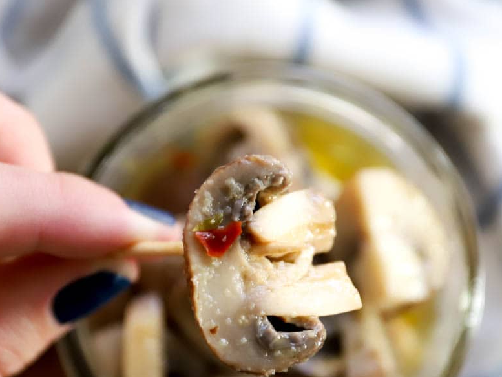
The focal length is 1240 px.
[INFO] the glass jar seen at 380,144 depth (from camera): 288 millimetres.
[INFO] the toothpick seen at 151,249 depth (from camera): 229 millimetres.
[INFO] the spot at pixel 385,239 depth (from camera): 259 millimetres.
[INFO] the spot at pixel 376,291 depth (from camera): 256 millimetres.
